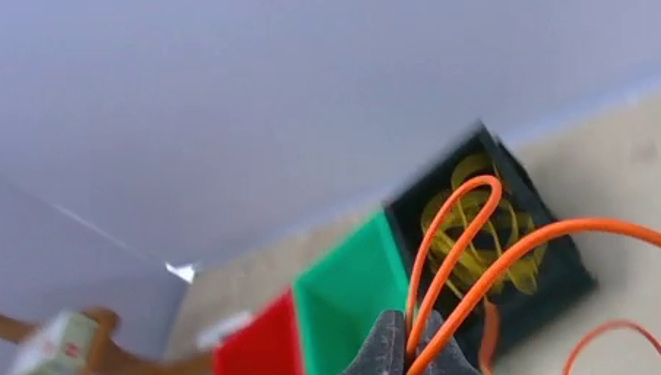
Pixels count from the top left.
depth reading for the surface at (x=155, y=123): 29.7 in.
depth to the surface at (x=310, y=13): 23.1 in.
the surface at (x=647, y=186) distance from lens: 19.3 in.
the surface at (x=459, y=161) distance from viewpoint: 22.3 in.
